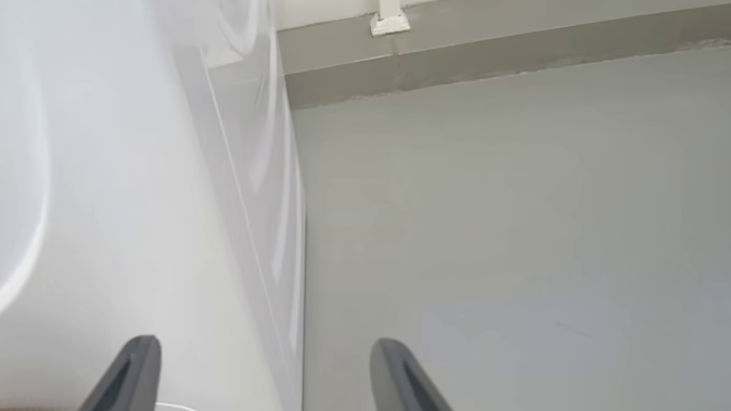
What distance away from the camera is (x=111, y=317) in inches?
12.71

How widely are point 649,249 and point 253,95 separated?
18.58 inches

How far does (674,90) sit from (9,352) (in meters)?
0.934

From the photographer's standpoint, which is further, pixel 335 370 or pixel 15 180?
pixel 335 370

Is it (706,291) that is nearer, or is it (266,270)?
(266,270)

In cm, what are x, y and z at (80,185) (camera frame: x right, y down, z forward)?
(-15.0, -1.2, 26.2)

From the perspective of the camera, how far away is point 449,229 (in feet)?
2.299

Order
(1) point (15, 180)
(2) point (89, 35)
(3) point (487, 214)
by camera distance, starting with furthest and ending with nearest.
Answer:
1. (3) point (487, 214)
2. (1) point (15, 180)
3. (2) point (89, 35)

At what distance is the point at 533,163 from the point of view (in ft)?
2.585

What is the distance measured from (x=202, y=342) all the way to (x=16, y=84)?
19.7cm

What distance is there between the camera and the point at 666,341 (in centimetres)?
54.9

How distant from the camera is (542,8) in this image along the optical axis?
1.023m

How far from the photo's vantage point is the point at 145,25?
220mm

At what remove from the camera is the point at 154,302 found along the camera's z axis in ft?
1.047

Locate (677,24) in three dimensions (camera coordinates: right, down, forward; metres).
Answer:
(0.480, -0.280, 0.970)

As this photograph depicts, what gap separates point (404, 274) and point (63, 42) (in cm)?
48.5

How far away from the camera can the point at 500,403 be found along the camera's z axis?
1.658 feet

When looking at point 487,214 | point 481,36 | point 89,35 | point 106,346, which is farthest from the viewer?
point 481,36

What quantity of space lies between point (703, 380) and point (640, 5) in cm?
67.2

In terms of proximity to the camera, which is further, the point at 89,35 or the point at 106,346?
the point at 106,346

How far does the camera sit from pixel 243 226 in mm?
319

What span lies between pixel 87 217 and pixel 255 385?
18.4cm

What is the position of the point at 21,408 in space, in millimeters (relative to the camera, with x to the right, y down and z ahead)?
(-284, 169, 380)
